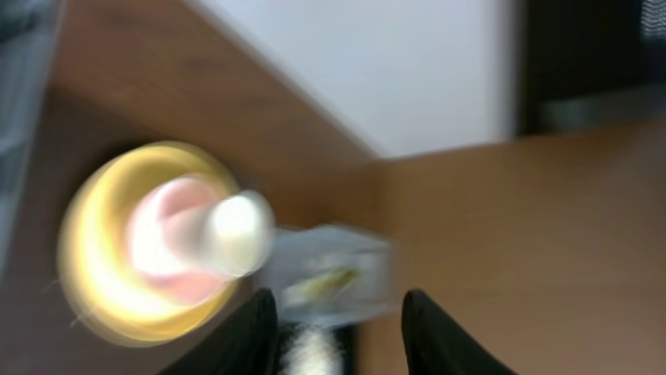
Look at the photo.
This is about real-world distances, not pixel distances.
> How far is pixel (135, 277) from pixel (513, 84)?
Approximately 78 centimeters.
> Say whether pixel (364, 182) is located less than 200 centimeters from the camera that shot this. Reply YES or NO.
YES.
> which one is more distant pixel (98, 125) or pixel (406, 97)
Pixel (406, 97).
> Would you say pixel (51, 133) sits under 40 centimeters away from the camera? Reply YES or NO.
YES.
